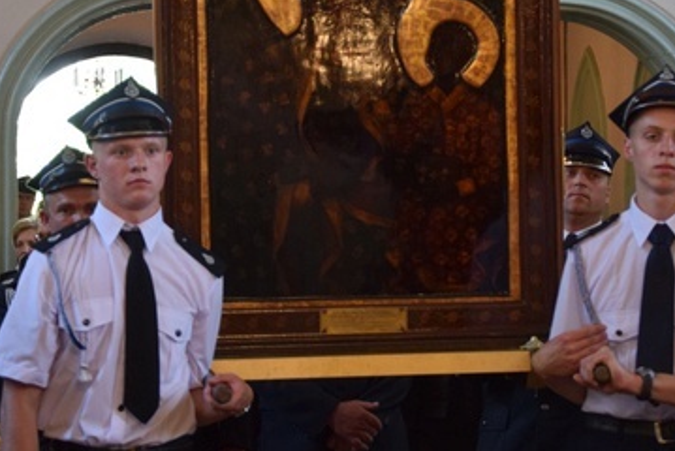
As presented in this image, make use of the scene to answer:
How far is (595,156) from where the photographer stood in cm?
657

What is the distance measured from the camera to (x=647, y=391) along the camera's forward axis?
4.95 meters

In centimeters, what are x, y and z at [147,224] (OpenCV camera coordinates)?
(-48, 0, 513)

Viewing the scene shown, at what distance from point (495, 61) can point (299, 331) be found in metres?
0.94

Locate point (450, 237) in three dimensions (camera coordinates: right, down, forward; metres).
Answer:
(0.32, 0.03, 5.61)

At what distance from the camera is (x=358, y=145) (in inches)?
221

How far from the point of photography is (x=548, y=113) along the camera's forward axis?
18.4ft

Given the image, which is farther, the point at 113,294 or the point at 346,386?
the point at 346,386

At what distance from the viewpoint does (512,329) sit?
5.53 meters

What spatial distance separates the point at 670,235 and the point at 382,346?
2.81 ft

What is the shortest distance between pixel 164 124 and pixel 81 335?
58 cm

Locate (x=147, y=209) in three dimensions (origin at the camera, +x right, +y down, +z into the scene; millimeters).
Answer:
(-484, -41, 5129)

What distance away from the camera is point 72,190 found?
745 cm

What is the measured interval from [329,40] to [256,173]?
1.43ft

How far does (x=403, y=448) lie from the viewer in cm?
606

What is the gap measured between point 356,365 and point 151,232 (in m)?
0.70

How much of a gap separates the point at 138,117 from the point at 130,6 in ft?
27.8

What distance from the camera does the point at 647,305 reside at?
16.9 feet

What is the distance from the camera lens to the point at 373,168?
5.61 meters
